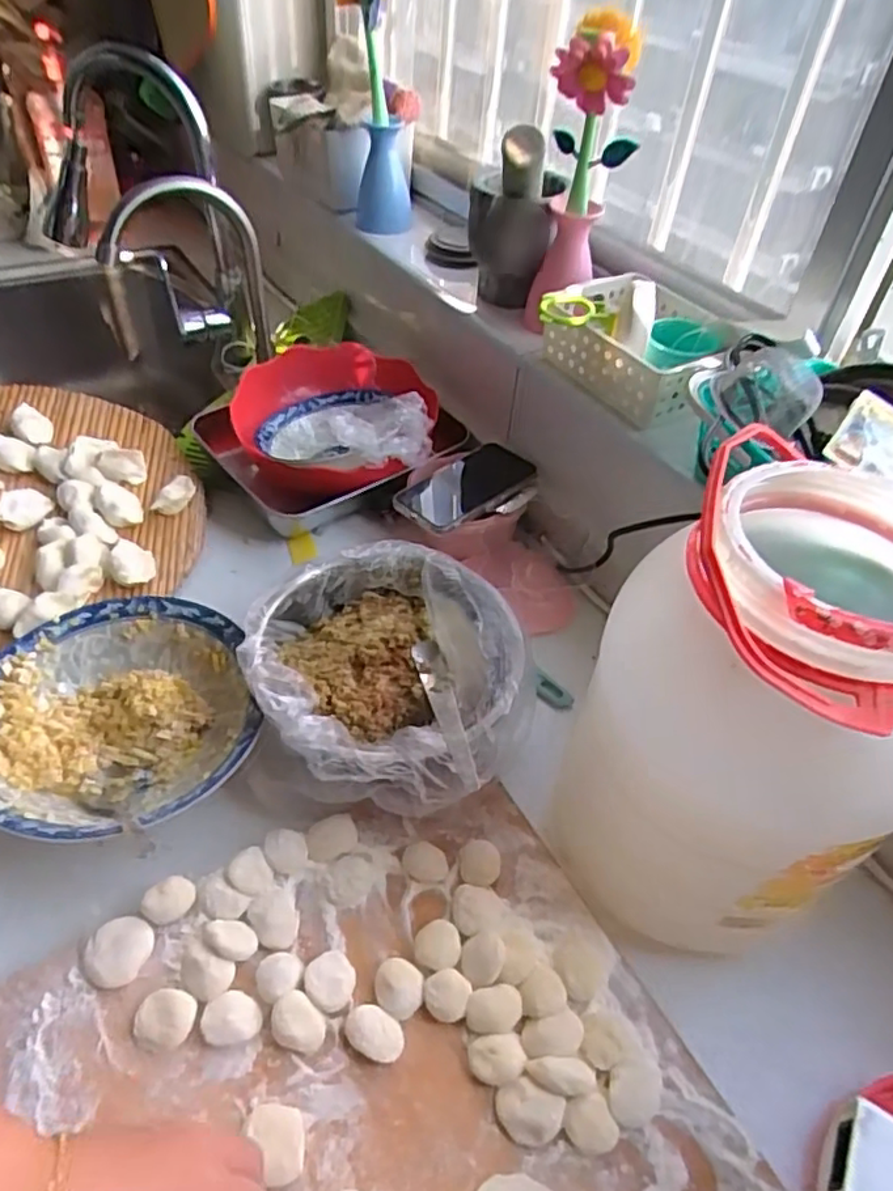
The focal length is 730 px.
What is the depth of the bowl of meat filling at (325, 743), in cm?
55.9
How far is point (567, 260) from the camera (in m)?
0.62
